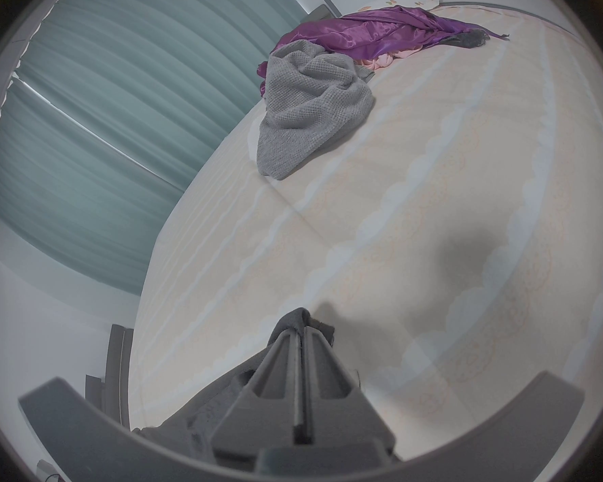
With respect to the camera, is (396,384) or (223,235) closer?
(396,384)

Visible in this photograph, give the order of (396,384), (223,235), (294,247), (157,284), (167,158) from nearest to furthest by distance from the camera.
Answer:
(396,384)
(294,247)
(223,235)
(157,284)
(167,158)

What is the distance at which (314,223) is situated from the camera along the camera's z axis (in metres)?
0.150

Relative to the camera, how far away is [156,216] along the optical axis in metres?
1.287

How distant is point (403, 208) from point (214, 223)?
0.311 metres

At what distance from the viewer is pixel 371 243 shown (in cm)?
11.1

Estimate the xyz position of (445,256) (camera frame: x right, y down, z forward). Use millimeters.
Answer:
(78, 8, 80)

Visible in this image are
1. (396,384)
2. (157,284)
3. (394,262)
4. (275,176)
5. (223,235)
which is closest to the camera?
(396,384)

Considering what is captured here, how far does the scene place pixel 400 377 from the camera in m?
0.069

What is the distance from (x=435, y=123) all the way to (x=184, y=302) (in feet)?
1.346

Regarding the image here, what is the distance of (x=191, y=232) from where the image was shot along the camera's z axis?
0.408 meters

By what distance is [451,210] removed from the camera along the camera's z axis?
0.085 metres

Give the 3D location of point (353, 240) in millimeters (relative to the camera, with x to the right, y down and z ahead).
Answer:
(36, -1, 121)

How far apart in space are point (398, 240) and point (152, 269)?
1.032m

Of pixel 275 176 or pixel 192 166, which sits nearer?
pixel 275 176

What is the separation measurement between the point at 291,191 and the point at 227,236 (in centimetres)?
12.5

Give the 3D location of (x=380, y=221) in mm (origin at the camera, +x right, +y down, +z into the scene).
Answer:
(54, -13, 113)

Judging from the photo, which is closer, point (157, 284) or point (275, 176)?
point (275, 176)

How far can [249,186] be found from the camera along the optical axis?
0.272 metres

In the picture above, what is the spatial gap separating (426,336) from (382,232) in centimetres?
6.7

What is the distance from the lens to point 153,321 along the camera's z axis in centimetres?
36.3

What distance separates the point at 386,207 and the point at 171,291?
1.438 ft

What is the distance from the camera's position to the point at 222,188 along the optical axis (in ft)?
1.278
